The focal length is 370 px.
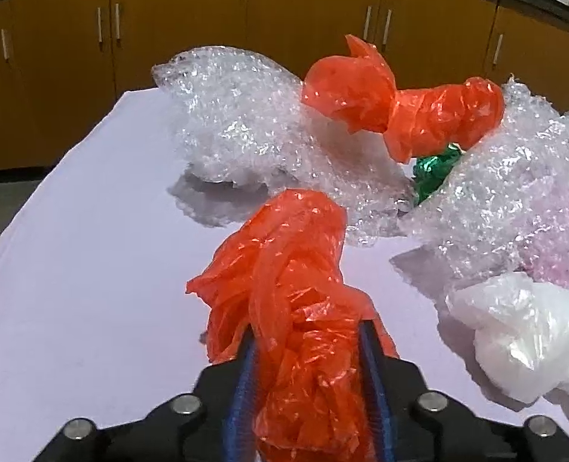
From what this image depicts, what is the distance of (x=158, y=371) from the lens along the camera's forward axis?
0.145 meters

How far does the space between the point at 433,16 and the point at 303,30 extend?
1.273 ft

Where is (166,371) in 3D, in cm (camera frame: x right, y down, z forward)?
(-5.2, 6.0, 14.6)

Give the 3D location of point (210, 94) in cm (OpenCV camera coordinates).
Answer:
(-4.2, -7.5, 19.2)

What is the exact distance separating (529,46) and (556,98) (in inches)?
9.84

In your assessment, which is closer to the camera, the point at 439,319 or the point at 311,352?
the point at 311,352

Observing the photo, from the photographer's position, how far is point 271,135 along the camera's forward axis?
0.207 meters

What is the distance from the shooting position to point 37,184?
3.960 ft

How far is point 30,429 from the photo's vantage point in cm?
11.2

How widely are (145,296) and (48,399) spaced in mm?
73

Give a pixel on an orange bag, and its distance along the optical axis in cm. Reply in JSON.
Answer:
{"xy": [296, 325], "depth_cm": 11.8}

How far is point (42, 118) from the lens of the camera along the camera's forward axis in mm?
1029

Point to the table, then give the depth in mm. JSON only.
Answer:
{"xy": [45, 301], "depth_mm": 165}

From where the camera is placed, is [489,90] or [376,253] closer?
[489,90]

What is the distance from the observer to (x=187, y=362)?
150 mm

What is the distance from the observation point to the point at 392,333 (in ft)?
0.556

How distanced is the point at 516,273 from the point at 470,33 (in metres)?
1.089

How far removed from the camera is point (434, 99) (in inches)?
7.28

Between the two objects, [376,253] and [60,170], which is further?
[60,170]
